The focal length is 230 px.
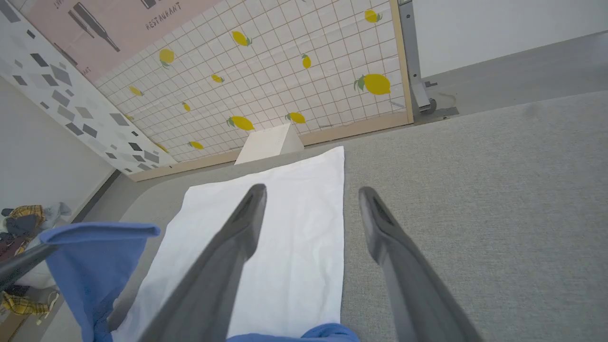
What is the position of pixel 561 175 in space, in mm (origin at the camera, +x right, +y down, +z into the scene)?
(264, 5, 226)

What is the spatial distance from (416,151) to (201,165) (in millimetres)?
1298

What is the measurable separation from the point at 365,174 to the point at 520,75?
930 millimetres

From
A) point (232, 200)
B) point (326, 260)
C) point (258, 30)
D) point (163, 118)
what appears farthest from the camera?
point (163, 118)

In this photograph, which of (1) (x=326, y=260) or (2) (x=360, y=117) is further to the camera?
(2) (x=360, y=117)

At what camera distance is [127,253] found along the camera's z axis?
0.25m

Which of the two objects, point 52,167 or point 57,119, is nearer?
point 57,119

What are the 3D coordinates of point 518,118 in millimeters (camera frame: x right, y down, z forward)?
(289, -68, 303)

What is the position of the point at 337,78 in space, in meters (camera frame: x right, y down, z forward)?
(0.119, -0.327, 0.828)

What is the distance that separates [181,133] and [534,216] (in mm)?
1315

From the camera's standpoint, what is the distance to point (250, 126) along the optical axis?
1.07m

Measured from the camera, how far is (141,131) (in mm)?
1235

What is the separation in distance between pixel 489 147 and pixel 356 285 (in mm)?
236

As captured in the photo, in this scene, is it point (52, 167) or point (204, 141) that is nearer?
point (204, 141)

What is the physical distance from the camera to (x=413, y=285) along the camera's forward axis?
6.3cm

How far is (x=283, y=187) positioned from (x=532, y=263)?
1.010ft

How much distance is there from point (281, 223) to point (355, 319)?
15.9 centimetres

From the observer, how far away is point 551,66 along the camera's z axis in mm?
791

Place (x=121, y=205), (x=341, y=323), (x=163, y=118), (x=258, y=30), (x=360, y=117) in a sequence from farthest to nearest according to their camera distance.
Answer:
(x=121, y=205) > (x=163, y=118) > (x=360, y=117) > (x=258, y=30) > (x=341, y=323)

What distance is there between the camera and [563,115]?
0.28 metres

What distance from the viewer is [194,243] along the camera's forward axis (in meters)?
0.38

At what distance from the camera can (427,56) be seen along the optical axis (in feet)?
2.84

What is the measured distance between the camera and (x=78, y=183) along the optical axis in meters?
1.74
